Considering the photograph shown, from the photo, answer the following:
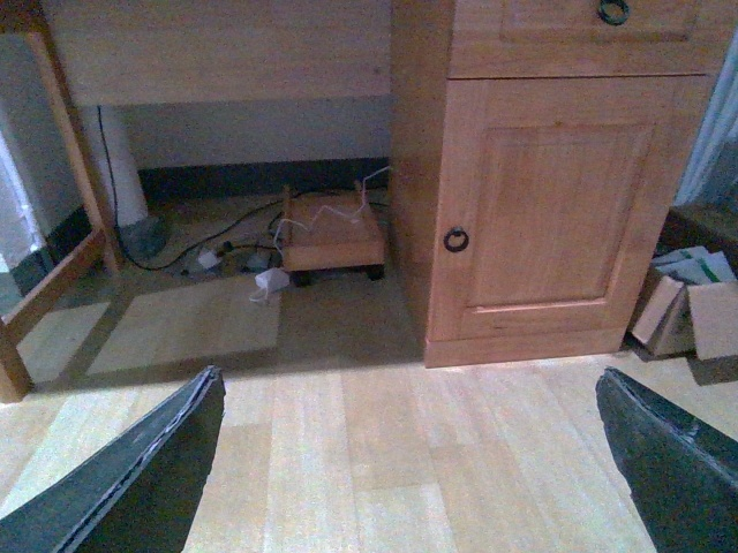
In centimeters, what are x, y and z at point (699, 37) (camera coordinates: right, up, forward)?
(48.1, 35.7, 66.4)

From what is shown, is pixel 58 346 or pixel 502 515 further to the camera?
pixel 58 346

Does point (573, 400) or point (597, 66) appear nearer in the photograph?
point (597, 66)

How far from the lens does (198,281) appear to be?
1.208m

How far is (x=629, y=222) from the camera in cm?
80.8

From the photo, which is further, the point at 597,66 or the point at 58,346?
the point at 58,346

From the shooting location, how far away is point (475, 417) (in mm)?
799

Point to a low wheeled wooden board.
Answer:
(331,241)

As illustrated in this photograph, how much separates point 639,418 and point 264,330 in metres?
0.979

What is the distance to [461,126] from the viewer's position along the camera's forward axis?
0.694 meters

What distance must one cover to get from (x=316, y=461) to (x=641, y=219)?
69.8 centimetres

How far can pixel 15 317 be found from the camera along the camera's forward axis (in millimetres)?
921

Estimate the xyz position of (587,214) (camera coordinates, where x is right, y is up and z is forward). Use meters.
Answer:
(0.380, 0.117, 0.796)

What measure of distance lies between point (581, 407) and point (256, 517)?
0.575 meters

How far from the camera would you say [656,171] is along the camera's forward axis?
765 millimetres

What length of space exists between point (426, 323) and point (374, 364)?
0.136 m

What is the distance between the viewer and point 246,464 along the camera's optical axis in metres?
0.722

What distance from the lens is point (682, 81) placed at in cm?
69.1
